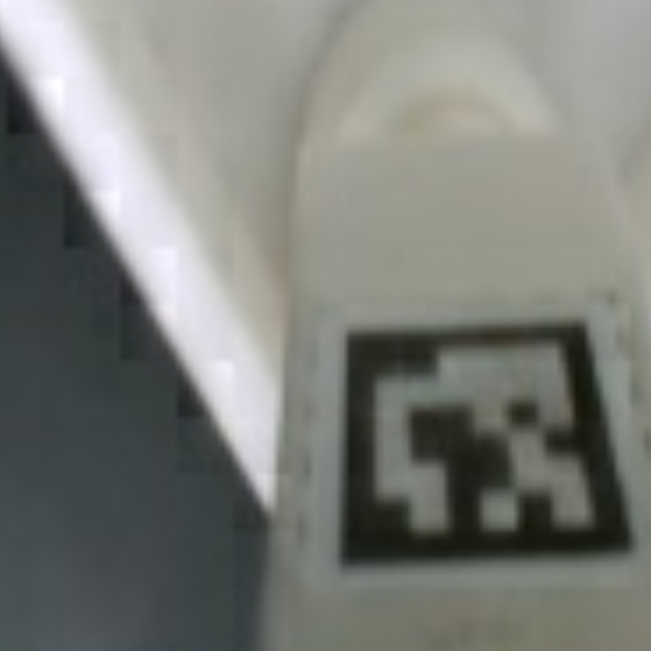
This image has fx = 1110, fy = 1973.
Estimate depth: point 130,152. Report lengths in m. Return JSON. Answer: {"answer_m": 0.120}
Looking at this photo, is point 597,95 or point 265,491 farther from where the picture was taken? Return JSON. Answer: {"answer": "point 597,95"}
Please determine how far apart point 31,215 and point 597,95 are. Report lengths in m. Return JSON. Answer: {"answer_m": 0.077}
